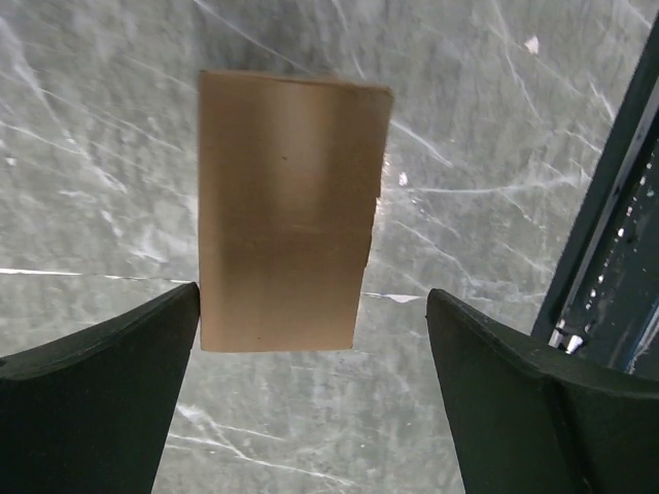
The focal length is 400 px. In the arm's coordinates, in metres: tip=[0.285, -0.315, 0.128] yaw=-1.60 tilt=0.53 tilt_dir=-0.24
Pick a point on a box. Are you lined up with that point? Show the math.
Box: at (291, 146)
Spot straight below the gripper: (311, 293)
Error right in the image ≈ -0.007 m
Error up in the image ≈ 0.055 m
Image right, in the arm's axes = (cos(yaw), sin(yaw)) = (cos(-1.60), sin(-1.60)) = (-0.029, -1.000)
Image up, in the arm's axes = (-sin(yaw), cos(yaw)) = (1.000, -0.029)
Move = error right × image right + error up × image up = -0.007 × (-0.029, -1.000) + 0.055 × (1.000, -0.029) = (0.055, 0.005) m
New position = tip + move = (0.285, -0.315) + (0.055, 0.005) = (0.340, -0.310) m
Distance to move = √(0.055² + 0.005²) = 0.055 m
Lined up (within 0.02 m)? 0.055 ≥ 0.02, so no
